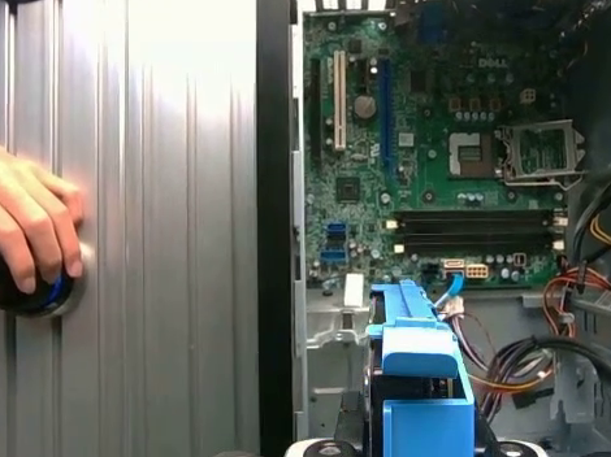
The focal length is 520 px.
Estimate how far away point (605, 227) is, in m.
0.478
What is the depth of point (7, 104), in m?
0.460
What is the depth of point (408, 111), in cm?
46.1
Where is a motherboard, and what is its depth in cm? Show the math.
Position in the image: (441, 143)
Edges: (441, 39), (441, 282)
Size in the image = 282 − 39 = 243 px
True size ≈ 21.9 cm
Distance from the camera = focal length × true size ÷ size in the image = 520 × 21.9 ÷ 243 = 46.9 cm
